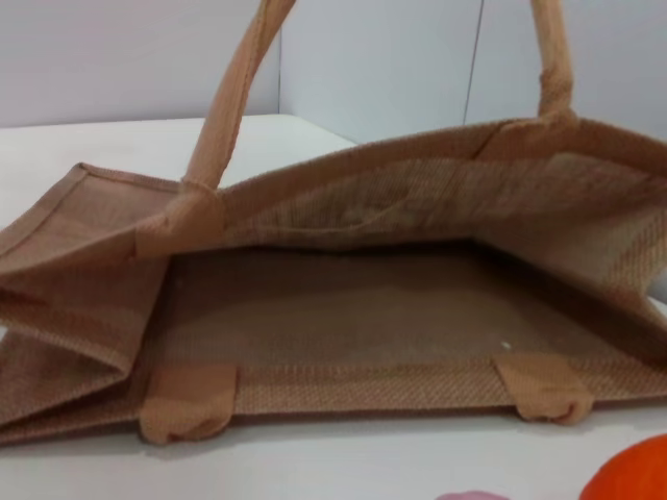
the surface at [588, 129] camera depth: 0.255 metres
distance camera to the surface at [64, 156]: 0.592 metres
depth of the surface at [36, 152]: 0.598 metres
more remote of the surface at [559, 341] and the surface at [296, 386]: the surface at [559, 341]
